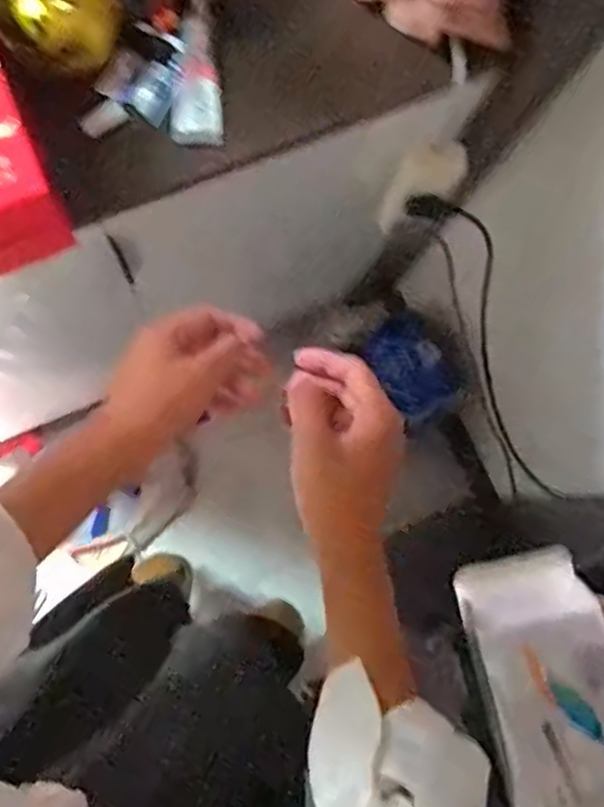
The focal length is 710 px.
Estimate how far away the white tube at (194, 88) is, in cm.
60.1
